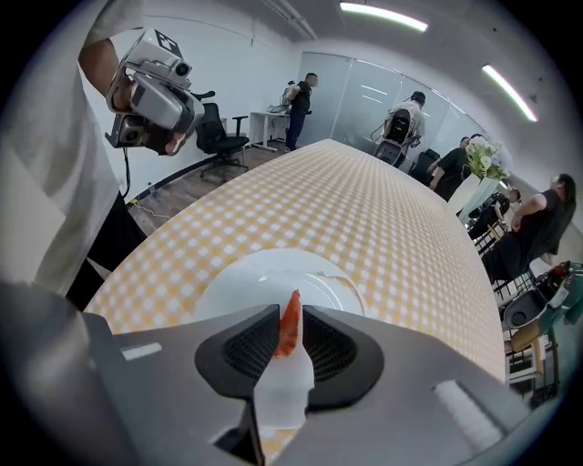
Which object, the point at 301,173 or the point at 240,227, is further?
the point at 301,173

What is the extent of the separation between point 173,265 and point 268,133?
3.184 m

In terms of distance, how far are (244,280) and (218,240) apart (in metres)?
0.058

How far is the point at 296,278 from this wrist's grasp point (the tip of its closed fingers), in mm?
26

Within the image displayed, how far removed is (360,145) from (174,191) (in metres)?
3.568

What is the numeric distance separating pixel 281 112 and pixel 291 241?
272.9 cm

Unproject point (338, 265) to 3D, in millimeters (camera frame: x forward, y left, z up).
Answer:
(150, -53, -36)

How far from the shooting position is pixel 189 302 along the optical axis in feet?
0.316

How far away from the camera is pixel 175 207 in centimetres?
118.8

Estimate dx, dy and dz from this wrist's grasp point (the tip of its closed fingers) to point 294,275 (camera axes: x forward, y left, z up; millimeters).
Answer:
(23, -10, 13)

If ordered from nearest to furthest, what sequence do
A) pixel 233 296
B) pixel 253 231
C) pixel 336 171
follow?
1. pixel 233 296
2. pixel 253 231
3. pixel 336 171

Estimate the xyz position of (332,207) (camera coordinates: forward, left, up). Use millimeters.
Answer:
(222, -69, 44)

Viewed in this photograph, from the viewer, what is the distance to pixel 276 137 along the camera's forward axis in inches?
109.47

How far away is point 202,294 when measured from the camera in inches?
4.05

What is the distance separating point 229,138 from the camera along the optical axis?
1.459 m

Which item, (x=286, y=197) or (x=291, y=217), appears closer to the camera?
(x=291, y=217)

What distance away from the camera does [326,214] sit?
207mm

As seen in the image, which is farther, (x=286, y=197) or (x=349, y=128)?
(x=349, y=128)

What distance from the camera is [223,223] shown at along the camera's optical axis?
161 millimetres

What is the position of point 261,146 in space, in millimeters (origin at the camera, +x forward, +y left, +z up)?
(2416, 589, 1739)

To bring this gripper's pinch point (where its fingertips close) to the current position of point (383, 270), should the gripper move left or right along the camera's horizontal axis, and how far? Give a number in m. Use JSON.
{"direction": "right", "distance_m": 0.126}

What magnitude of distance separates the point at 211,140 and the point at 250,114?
1183 millimetres

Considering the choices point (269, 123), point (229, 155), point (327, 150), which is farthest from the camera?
point (269, 123)

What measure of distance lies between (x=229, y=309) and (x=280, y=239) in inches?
3.56

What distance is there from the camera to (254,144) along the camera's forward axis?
2.387 metres

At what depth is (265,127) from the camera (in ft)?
7.148
